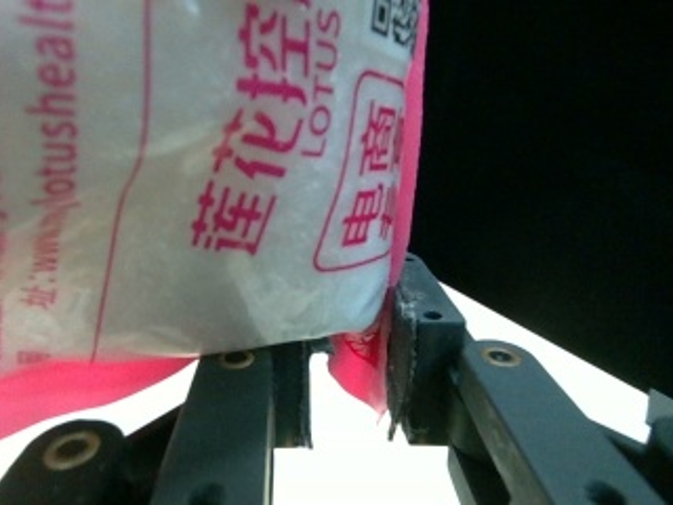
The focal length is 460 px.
distance camera point (171, 198)
I need it in mm. Reply in plain English. The range from the camera to point (171, 198) is 59 millimetres.
So how far away from us is point (228, 211) in this picture in mm? Reply in plain English. Measured from the camera, point (228, 211) is 62 millimetres away.
point (230, 83) or point (434, 297) nearer to camera
Reply in plain English. Out of point (230, 83) and point (434, 297), closest to the camera is point (230, 83).
What's the range from the camera to point (245, 247) in mm? Reply in plain English. In this image, the depth of point (245, 247) is roughly 65 millimetres.
